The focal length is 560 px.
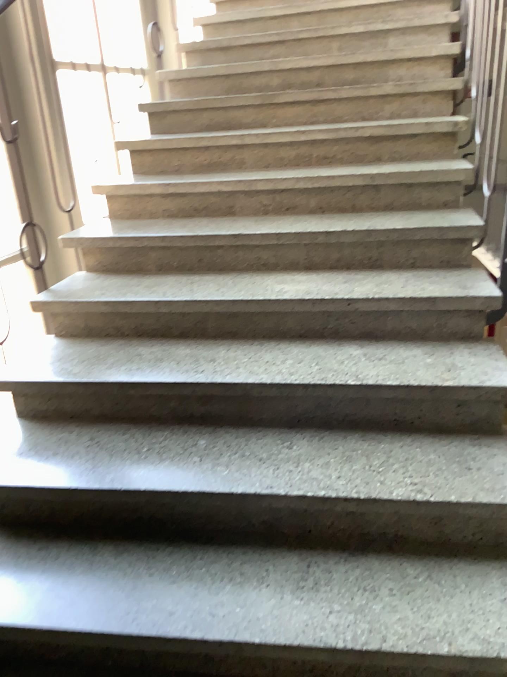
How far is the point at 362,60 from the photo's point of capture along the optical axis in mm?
2793

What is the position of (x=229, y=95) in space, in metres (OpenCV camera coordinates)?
(-0.11, -1.16, 2.75)

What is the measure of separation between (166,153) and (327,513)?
1.73m

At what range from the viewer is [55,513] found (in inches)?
58.9

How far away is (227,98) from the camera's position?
273cm

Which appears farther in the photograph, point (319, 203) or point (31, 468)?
point (319, 203)

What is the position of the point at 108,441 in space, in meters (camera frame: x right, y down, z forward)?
(-0.39, 0.30, 1.51)

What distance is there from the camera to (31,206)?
101 inches

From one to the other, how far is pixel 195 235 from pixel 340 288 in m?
0.63

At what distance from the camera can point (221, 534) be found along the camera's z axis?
4.57ft

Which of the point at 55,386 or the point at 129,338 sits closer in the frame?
the point at 55,386

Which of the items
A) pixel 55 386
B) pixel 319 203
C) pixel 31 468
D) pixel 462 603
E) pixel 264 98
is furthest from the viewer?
pixel 264 98

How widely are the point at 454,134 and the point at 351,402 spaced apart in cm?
133

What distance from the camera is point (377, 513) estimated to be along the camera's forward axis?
4.54 feet

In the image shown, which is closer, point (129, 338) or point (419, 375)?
point (419, 375)

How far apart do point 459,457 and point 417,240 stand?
850 millimetres

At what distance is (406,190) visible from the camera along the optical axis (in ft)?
6.92

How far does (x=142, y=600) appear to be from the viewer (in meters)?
1.23

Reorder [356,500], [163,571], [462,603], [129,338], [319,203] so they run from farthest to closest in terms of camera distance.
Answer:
[319,203], [129,338], [356,500], [163,571], [462,603]

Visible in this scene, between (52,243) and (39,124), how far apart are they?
540 mm

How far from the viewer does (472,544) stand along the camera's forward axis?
1.29m

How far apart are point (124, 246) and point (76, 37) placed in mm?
1624

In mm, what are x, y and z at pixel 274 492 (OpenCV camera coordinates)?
(56, 401, 1396)
